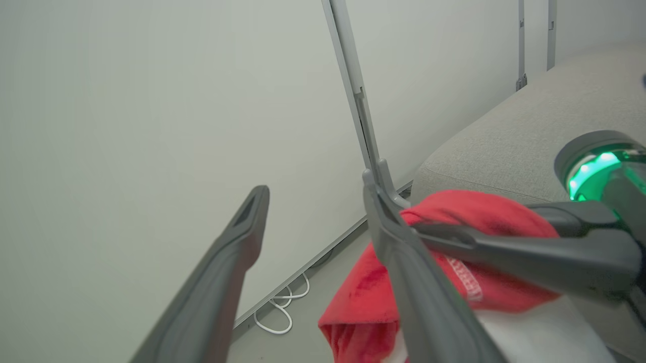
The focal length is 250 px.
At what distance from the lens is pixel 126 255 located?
0.499 meters

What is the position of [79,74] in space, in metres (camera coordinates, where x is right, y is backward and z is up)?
(-0.423, -0.406, 0.172)

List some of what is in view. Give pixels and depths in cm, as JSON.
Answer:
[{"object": "red cloth", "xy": [363, 298], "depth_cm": 10.3}]

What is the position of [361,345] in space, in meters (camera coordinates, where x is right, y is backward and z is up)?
(0.017, -0.106, -0.076)

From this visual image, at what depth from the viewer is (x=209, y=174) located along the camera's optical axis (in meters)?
0.561

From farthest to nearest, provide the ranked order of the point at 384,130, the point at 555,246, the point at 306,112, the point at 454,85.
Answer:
1. the point at 454,85
2. the point at 384,130
3. the point at 306,112
4. the point at 555,246

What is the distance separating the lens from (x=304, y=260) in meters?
0.766

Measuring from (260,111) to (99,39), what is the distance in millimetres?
317

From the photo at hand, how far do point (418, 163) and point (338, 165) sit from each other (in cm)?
40.2

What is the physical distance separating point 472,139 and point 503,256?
55.0 cm

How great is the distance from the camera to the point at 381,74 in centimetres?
78.3

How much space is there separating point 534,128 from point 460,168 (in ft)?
0.566

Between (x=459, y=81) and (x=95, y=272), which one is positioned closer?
(x=95, y=272)

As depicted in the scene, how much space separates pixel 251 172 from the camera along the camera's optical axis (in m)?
0.614

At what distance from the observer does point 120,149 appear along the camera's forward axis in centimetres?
46.1

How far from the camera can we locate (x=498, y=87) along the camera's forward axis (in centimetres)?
120.3

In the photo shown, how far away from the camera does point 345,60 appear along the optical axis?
70.6 centimetres

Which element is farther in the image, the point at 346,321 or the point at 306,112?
the point at 306,112
